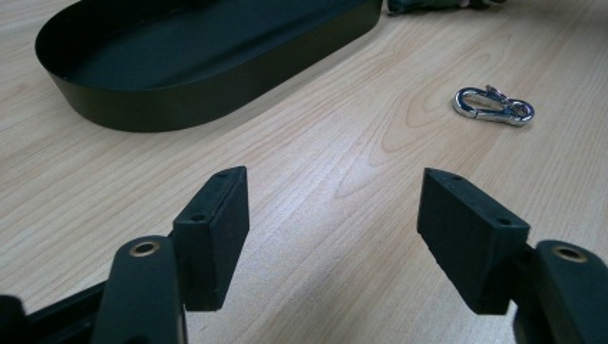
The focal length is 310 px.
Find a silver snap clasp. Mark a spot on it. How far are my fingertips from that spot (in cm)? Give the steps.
Where the fingertips would meet: pixel (330, 192), depth ≈ 11.4 cm
Silver snap clasp: pixel (494, 105), depth ≈ 20.5 cm
Forward = object depth - fingertip depth = 20.5 - 11.4 = 9.1 cm
Right of the fingertips ≈ 11.6 cm
Down from the fingertips ≈ -5.2 cm
Straight-line distance = √(forward² + right² + down²) = √(9.1² + 11.6² + (-5.2)²) = 15.6 cm
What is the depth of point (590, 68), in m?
0.246
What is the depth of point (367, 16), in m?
0.264
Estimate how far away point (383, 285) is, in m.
0.133
